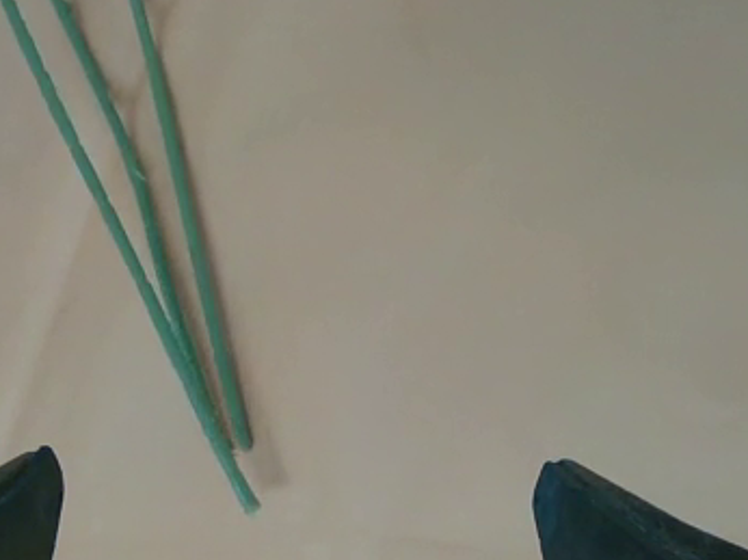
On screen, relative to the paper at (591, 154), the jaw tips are lower.
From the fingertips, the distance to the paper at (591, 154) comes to 0.143m.
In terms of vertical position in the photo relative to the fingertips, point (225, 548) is further down.
